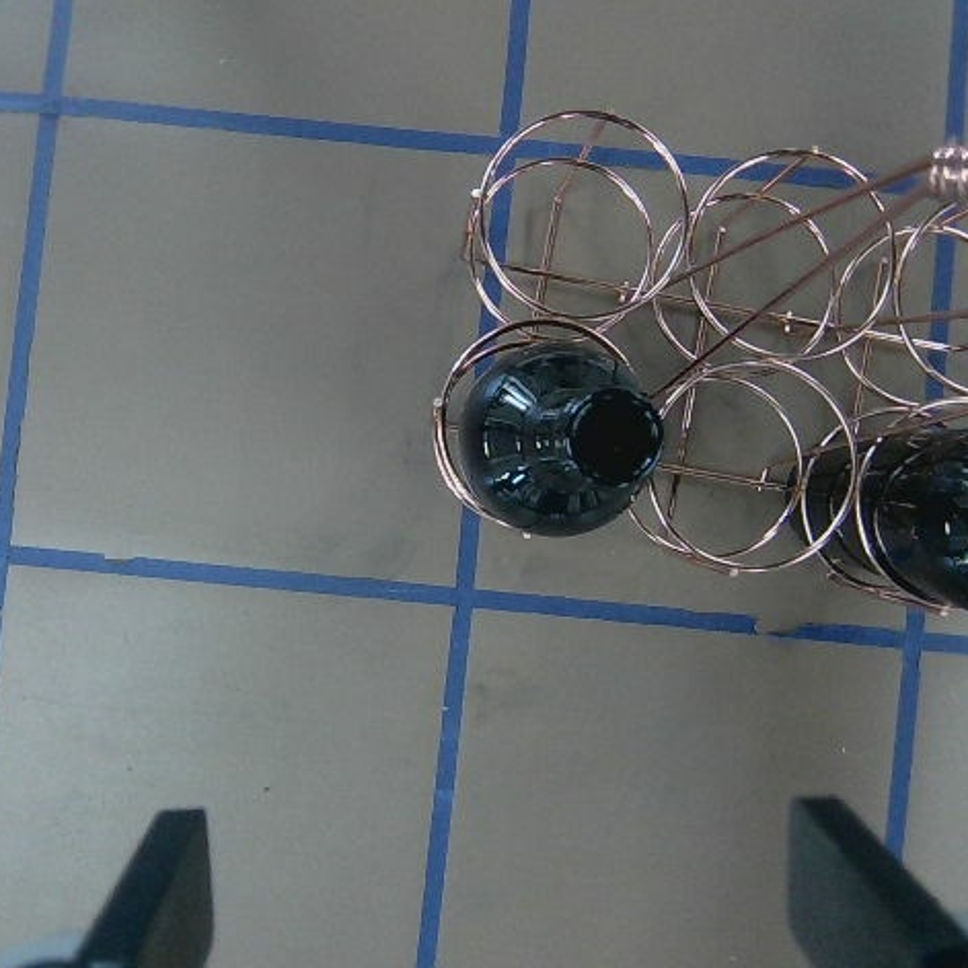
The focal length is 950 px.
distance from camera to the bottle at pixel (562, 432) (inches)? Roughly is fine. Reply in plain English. Depth: 10 in.
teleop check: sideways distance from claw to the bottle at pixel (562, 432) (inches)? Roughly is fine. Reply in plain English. About 1 in right, I think.
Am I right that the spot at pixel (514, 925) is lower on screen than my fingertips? Yes.
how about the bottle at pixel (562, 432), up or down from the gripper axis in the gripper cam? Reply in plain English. It has to go up to point at the bottle at pixel (562, 432).
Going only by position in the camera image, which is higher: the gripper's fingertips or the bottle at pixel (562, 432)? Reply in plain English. The bottle at pixel (562, 432) is higher in the camera image.
